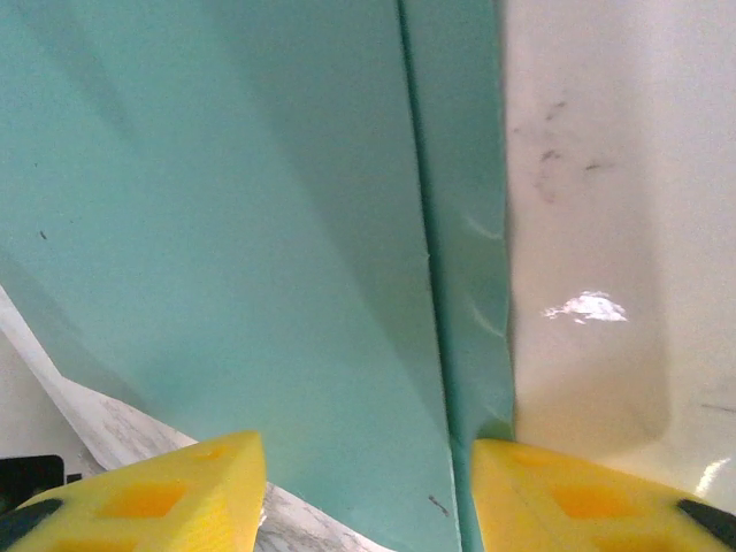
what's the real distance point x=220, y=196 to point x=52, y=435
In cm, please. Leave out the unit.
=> 61
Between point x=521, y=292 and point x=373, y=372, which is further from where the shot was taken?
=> point x=373, y=372
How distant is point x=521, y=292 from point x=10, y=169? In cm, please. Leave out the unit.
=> 19
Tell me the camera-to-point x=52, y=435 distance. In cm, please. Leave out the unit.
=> 55
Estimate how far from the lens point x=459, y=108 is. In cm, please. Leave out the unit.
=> 6
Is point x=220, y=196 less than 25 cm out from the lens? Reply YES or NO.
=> YES
